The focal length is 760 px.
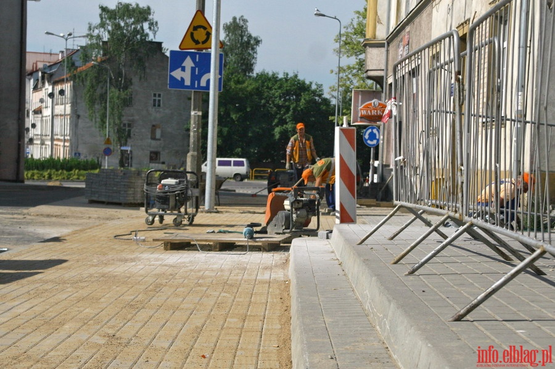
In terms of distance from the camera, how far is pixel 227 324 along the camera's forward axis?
591 cm

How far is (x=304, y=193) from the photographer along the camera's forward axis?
1232cm

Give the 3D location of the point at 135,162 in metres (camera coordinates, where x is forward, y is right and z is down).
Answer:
(78.75, -14.73, -2.30)

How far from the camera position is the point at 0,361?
4750 mm

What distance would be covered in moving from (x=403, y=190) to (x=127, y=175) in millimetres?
15089

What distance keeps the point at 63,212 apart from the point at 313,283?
42.7 ft

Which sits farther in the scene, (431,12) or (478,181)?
(431,12)

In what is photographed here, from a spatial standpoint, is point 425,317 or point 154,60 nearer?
point 425,317

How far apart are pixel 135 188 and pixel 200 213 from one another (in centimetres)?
402

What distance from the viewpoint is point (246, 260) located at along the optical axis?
10.1 m

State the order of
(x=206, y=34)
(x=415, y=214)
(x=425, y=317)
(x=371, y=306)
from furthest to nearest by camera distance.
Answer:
(x=206, y=34) > (x=415, y=214) > (x=371, y=306) > (x=425, y=317)

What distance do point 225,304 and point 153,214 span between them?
7.77 metres

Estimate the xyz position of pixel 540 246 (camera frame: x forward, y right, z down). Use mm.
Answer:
(3516, 1217, 288)

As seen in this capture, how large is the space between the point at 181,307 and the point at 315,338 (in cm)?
266

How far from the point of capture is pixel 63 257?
32.9ft

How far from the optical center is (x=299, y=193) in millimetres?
11992

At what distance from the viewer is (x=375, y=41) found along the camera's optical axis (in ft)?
90.9

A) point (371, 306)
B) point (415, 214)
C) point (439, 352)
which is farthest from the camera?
point (415, 214)

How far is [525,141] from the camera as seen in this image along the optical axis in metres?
4.07

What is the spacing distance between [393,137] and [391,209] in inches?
489

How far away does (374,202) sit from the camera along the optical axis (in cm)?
2095

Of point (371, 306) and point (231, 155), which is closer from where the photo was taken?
point (371, 306)

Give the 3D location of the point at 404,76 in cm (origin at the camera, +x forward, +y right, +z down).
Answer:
(683, 114, -98)
